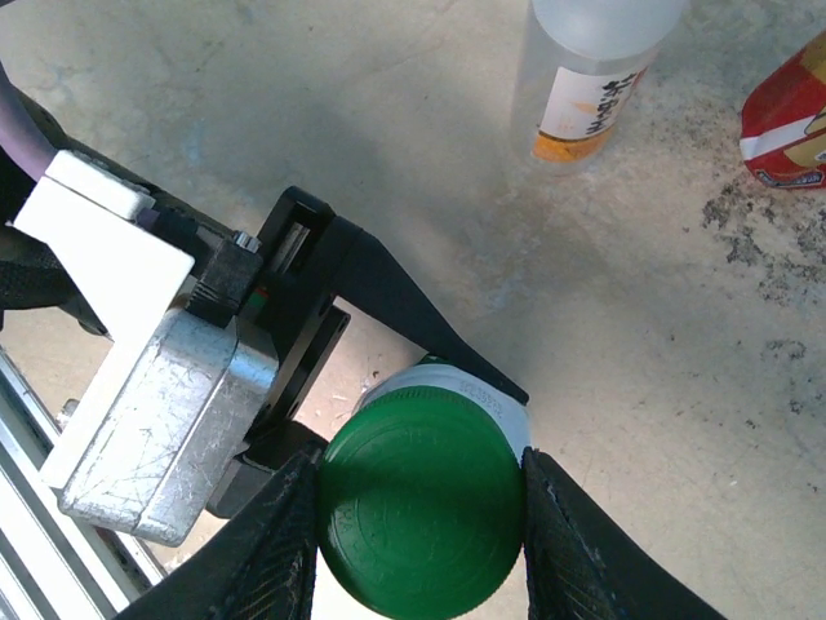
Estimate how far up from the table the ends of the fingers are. 0.202 meters.
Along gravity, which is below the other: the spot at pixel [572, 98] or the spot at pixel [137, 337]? The spot at pixel [572, 98].
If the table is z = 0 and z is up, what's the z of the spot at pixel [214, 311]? 0.208 meters.
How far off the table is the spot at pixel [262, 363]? 0.207 meters.
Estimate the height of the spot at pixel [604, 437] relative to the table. 0.000 meters.
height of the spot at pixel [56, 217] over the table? 0.221 meters.
